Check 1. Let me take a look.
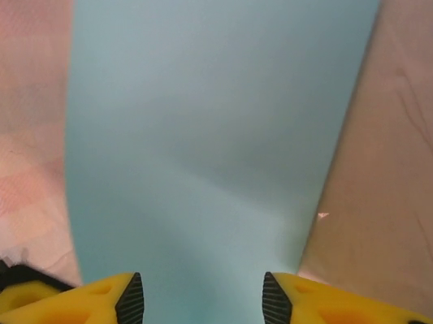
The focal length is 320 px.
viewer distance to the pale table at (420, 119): 68mm.
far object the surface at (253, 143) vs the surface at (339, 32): The surface at (253, 143).
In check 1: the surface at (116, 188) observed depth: 154mm.
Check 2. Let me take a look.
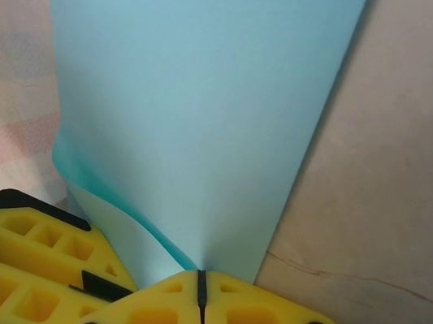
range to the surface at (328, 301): 68mm.
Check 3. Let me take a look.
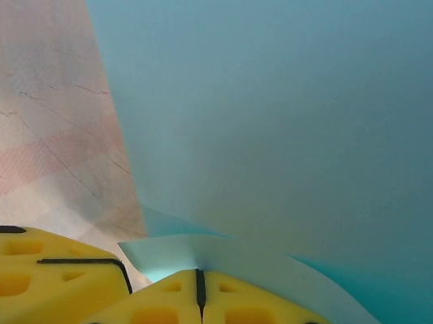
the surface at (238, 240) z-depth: 78mm.
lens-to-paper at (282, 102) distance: 58mm.
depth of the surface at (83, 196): 124mm.
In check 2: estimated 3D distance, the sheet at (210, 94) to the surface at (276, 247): 37mm.
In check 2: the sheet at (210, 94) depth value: 71mm.
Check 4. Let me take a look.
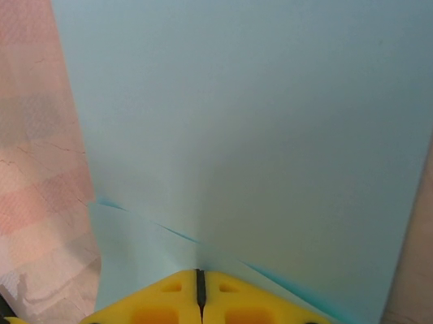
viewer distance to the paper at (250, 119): 67mm.
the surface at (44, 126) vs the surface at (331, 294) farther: The surface at (44, 126).
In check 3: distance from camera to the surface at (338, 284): 64mm.
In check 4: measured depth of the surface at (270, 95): 62mm.
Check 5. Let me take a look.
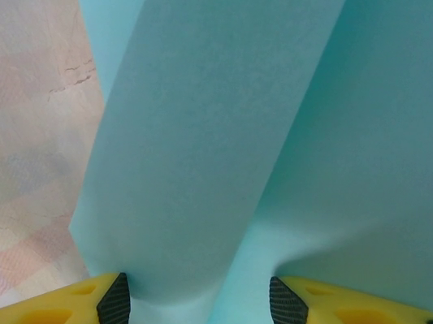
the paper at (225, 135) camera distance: 68mm.
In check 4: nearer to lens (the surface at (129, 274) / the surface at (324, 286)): The surface at (324, 286).
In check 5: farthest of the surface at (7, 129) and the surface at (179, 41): The surface at (7, 129).
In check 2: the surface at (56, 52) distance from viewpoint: 112mm.
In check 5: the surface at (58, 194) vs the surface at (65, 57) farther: The surface at (58, 194).
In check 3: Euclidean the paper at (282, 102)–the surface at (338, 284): 38mm.
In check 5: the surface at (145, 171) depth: 76mm.
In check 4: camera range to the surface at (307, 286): 71mm.
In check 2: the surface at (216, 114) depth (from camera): 72mm.
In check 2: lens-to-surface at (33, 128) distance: 152mm.
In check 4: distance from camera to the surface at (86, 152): 116mm.
